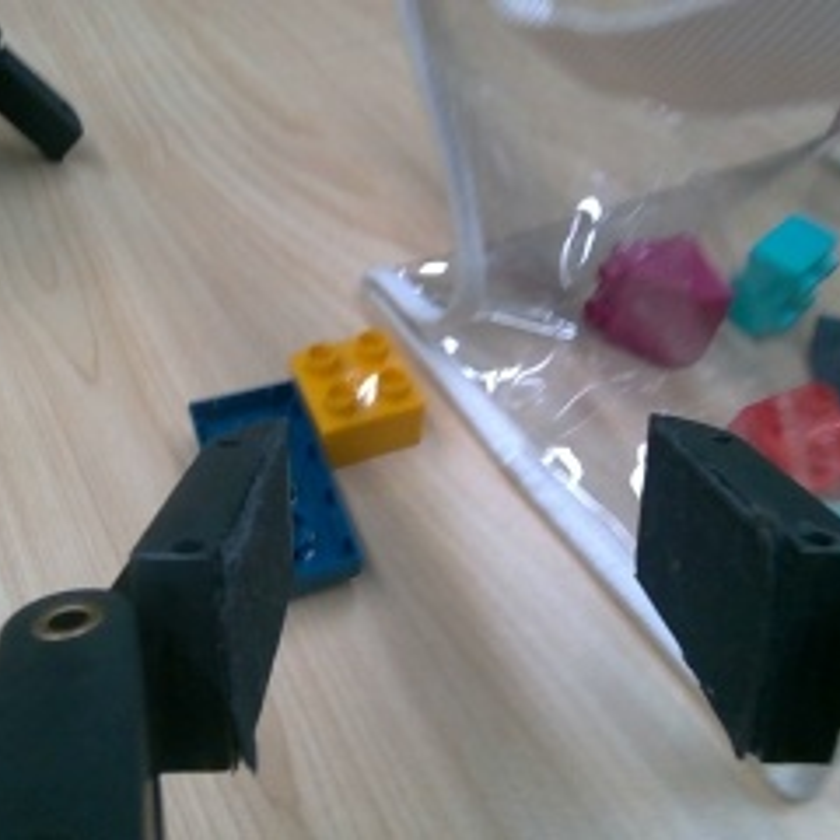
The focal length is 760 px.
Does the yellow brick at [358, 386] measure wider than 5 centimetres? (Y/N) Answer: N
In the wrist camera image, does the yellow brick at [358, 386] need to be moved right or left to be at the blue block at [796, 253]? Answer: right
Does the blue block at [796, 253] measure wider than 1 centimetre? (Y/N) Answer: Y
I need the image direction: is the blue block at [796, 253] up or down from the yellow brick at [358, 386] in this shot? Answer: up
